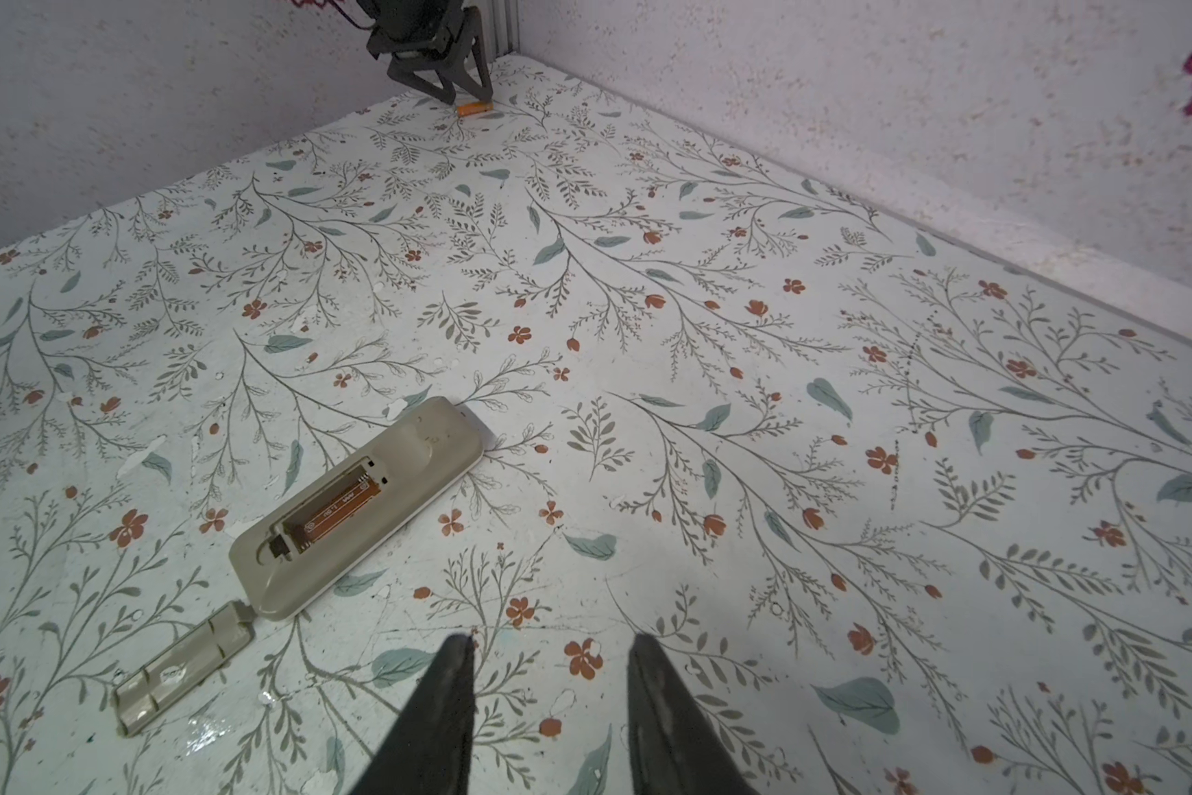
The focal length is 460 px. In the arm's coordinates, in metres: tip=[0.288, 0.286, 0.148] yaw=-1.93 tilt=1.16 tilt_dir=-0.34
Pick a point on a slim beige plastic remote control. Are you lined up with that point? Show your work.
Slim beige plastic remote control: at (360, 507)
Spot straight below the gripper: (559, 734)
Offset right in the picture ≈ -0.100 m
Offset up in the picture ≈ 0.089 m
Picture right, in the arm's axes = (cos(yaw), sin(yaw)) = (cos(-1.93), sin(-1.93)) = (-0.352, -0.936)
Picture up, in the arm's axes = (-sin(yaw), cos(yaw)) = (0.936, -0.352)
Move = offset right × picture right + offset up × picture up = -0.100 × (-0.352, -0.936) + 0.089 × (0.936, -0.352) = (0.119, 0.062) m
Target = tip + move = (0.288, 0.286) + (0.119, 0.062) = (0.407, 0.348) m
Length of the move = √(0.119² + 0.062²) = 0.134 m
Lined up (within 0.02 m)? 0.134 ≥ 0.02, so no
